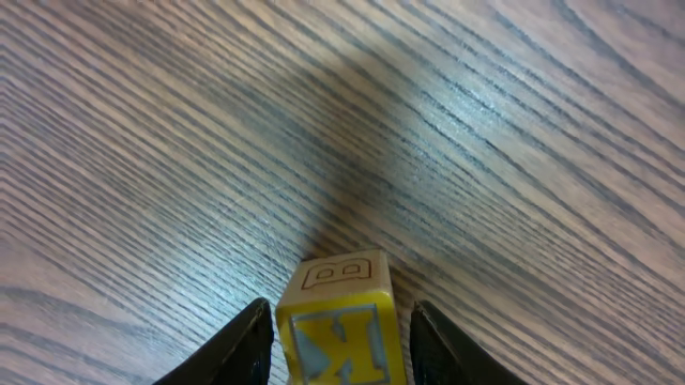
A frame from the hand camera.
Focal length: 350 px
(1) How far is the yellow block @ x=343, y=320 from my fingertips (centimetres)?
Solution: around 1.1 cm
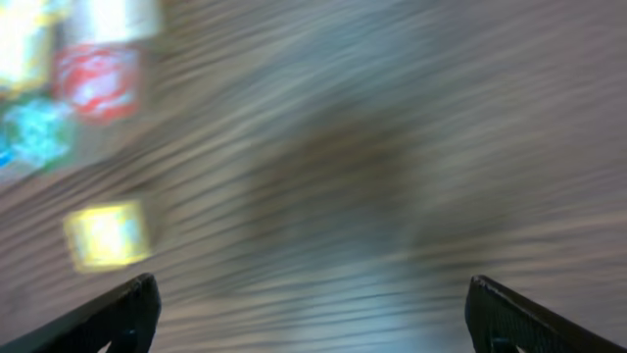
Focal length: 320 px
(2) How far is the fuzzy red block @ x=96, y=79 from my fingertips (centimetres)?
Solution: around 12.8 cm
